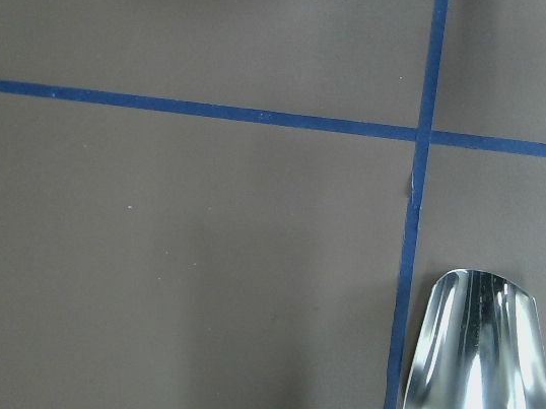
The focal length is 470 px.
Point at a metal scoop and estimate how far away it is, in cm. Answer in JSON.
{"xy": [479, 364], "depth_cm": 32.9}
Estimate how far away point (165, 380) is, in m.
0.35
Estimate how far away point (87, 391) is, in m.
0.35
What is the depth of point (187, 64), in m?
0.36
